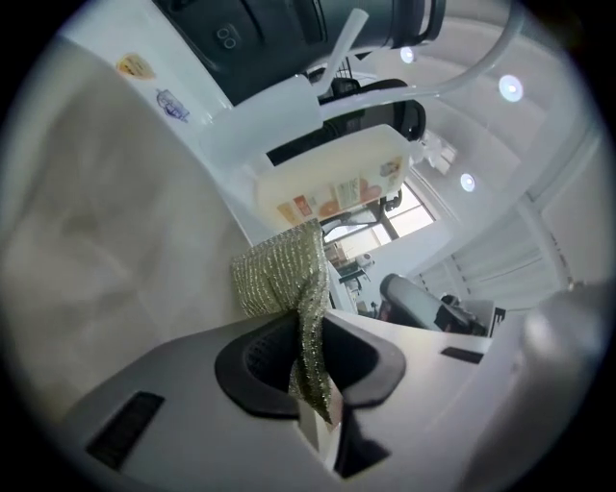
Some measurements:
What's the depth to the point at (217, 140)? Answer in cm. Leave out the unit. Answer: 10.3
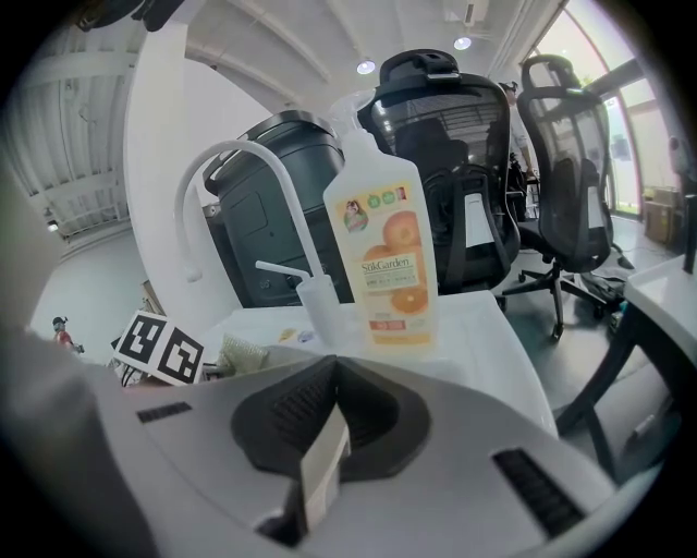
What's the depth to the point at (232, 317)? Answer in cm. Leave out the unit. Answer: 49.2
